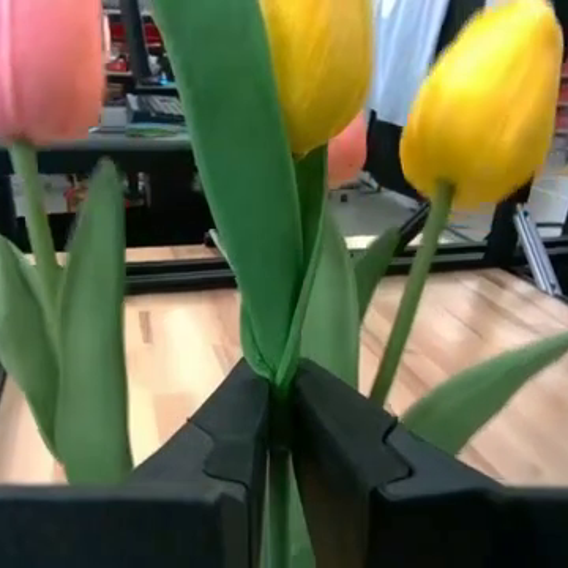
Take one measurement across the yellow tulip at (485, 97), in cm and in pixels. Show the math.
Actual span ≈ 3.2 cm
Edge pixels: (427, 78), (555, 121)
Apparent span = √((555 − 427)² + (121 − 78)²) = 135 px
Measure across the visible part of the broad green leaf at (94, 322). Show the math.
Actual span ≈ 1.5 cm
Edge pixels: (58, 324), (122, 322)
Apparent span = √((122 − 58)² + (324 − 322)²) = 64 px
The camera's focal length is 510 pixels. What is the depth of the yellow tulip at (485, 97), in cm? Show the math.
Depth = focal length × actual span / apparent span = 510 × 3.2 / 135 = 12.1 cm
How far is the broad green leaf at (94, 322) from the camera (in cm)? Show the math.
Depth = focal length × actual span / apparent span = 510 × 1.5 / 64 = 12.0 cm
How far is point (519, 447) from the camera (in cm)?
43.9
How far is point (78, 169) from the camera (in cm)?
95.1
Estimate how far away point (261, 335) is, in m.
0.10
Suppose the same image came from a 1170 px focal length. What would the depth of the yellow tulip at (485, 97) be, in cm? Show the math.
Depth = focal length × actual span / apparent span = 1170 × 3.2 / 135 = 27.7 cm
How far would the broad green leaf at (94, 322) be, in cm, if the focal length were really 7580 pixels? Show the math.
Depth = focal length × actual span / apparent span = 7580 × 1.5 / 64 = 177.7 cm
